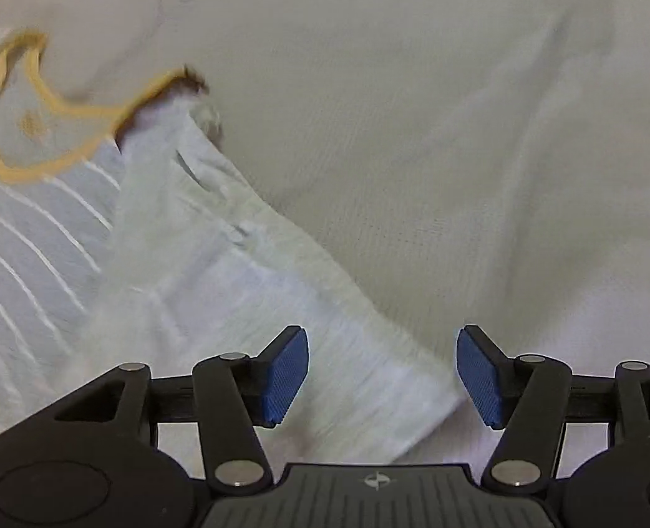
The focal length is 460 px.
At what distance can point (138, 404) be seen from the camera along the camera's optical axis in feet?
0.260

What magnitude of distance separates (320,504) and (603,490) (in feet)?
0.123

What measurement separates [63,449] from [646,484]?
0.275ft

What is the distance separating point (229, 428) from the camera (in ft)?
0.239

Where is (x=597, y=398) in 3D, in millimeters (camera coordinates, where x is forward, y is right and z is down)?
(81, 55, 29)

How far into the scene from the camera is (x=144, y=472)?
5.8 centimetres

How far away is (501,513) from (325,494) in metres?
0.022

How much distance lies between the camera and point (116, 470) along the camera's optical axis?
57 millimetres

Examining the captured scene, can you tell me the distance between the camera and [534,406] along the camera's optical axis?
7.4cm

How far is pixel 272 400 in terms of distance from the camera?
0.099m

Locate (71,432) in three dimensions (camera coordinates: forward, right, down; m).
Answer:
(0.063, -0.041, 0.027)

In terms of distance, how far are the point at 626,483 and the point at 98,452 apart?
75 millimetres

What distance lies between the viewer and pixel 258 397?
9.7 cm

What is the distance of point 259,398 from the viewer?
0.317ft

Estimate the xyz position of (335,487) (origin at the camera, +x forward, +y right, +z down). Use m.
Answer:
(0.057, 0.001, 0.030)

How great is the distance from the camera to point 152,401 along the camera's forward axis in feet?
0.289

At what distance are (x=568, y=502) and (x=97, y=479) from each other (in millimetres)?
63
